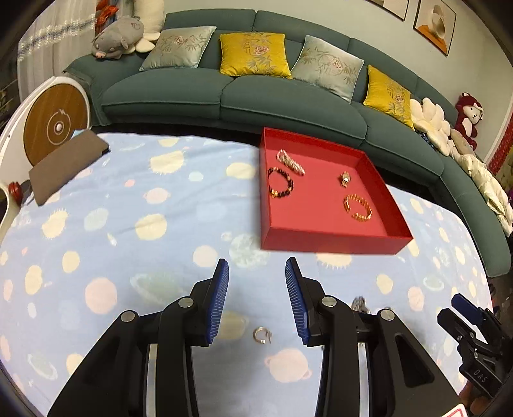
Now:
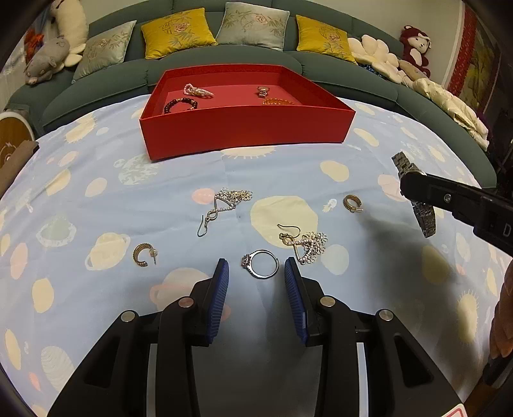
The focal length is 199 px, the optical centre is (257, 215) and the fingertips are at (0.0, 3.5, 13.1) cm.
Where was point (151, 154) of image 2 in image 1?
[265, 246]
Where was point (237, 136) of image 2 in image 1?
[329, 246]
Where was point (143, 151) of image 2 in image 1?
[250, 231]
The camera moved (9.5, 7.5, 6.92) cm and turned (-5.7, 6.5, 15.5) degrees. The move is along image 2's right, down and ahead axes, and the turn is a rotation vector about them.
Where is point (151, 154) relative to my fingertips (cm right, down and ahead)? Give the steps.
Same point in image 1: (265, 246)
Lens distortion: too large to triangulate
Depth by eye ≈ 17.3 cm
Right of the camera ≈ -10.6 cm
Down from the camera ≈ -6.2 cm
From the fingertips = (right, down, depth) − fingertips = (-10.6, -6.2, 17.3) − (0.0, 3.5, 13.1) = (-10.6, -9.7, 4.2) cm
Would the fingertips close on that exact spot? no
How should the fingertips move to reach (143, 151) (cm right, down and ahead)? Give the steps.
Same point in image 1: (250, 231)
Lens distortion: too large to triangulate
Depth by eye ≈ 19.4 cm
Right of the camera ≈ -13.2 cm
Down from the camera ≈ -7.4 cm
From the fingertips = (right, down, depth) − fingertips = (-13.2, -7.4, 19.4) − (0.0, 3.5, 13.1) = (-13.2, -10.9, 6.3) cm
Would the fingertips close on that exact spot? no
